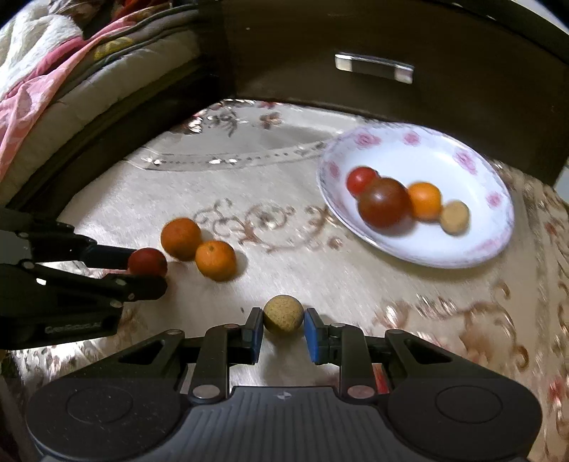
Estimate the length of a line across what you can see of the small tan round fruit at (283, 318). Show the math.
Real size ≈ 2.2 cm
Edge pixels: (283, 295), (283, 335)
Size in the image = 335 − 295 = 40 px
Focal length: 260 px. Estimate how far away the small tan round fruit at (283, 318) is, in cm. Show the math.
Distance from the camera = focal length × real size / size in the image = 260 × 2.2 / 40 = 14.3 cm
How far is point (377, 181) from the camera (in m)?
0.18
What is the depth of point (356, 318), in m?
0.17
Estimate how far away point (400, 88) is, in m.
0.25
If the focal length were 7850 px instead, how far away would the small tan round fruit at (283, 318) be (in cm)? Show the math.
Distance from the camera = focal length × real size / size in the image = 7850 × 2.2 / 40 = 431.8 cm
